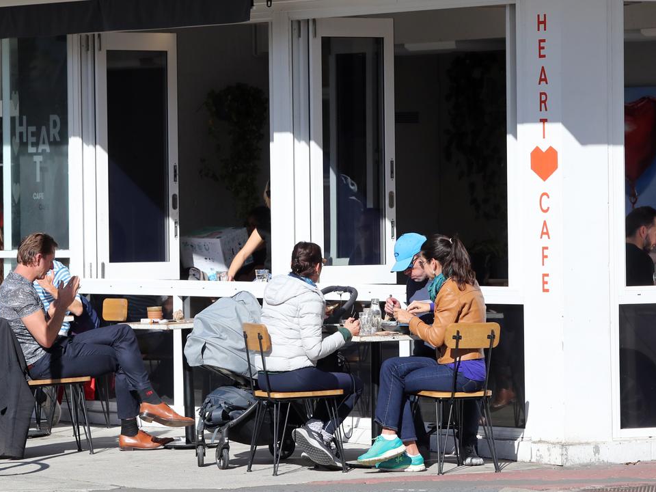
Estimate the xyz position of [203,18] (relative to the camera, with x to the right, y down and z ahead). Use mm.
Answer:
(-824, -1502, 14889)

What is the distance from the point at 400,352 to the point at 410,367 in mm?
2063

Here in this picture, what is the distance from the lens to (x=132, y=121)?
17637 millimetres

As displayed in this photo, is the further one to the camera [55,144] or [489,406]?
[55,144]

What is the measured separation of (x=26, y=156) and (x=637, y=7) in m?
5.67

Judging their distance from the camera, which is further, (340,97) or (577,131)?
(340,97)

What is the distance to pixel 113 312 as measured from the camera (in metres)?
15.3

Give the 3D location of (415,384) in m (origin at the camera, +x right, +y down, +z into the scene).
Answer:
(0.50, 0.80, 12.97)

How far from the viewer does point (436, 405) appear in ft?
43.3

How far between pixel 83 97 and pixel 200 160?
5.06 meters

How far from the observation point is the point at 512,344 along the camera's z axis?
14.0 metres

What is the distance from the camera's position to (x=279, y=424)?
540 inches

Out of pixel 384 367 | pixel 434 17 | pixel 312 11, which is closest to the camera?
pixel 384 367

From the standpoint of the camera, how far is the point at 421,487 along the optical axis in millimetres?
12184

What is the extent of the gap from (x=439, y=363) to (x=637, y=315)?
1.54m

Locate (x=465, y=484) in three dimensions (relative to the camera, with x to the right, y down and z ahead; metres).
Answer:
(0.76, 1.31, 12.34)

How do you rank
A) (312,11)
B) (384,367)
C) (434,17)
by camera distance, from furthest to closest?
1. (434,17)
2. (312,11)
3. (384,367)

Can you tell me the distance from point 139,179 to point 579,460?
5451mm

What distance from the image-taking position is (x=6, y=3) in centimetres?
1644

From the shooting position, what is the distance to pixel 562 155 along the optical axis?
44.5 ft

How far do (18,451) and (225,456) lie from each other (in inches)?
49.5

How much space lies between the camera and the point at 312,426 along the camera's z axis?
13196 mm

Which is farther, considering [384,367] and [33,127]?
[33,127]
